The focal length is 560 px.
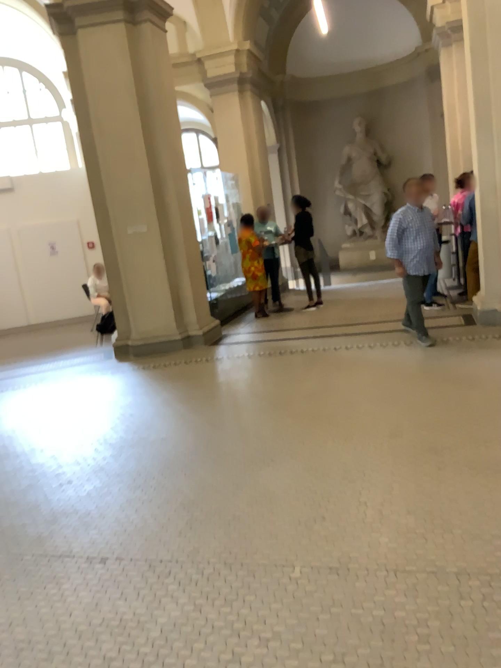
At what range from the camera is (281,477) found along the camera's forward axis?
3.28 m

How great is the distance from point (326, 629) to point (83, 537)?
1449 mm

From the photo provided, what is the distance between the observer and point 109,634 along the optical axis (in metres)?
2.17

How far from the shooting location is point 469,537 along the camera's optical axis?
2449 mm

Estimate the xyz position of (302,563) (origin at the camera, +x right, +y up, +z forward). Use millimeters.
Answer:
(221, -999, 2426)

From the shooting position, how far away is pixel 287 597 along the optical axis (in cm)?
222

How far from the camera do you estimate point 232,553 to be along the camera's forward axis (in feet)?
8.46

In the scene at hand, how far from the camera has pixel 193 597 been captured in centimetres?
231

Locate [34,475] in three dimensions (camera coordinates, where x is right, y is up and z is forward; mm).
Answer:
(-1476, -969, 3814)

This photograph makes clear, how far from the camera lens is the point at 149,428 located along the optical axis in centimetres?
443

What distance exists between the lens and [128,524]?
2.99 meters

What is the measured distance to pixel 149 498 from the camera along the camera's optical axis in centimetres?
325

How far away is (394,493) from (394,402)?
4.68ft

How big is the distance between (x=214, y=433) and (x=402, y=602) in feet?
7.29

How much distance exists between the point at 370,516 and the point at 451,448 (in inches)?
34.9

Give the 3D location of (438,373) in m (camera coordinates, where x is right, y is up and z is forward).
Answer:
(1.58, -0.35, 4.76)
